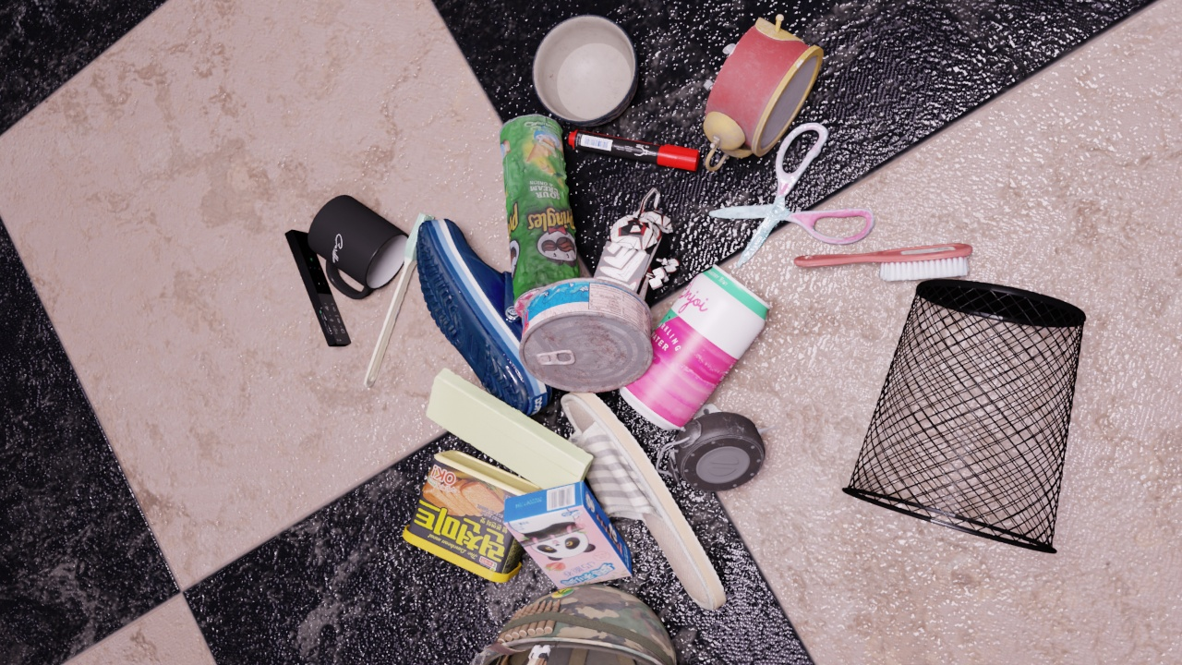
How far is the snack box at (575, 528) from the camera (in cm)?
89.1
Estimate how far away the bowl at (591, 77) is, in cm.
92.4
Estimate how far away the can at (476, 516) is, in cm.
95.0
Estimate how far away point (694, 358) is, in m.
0.837
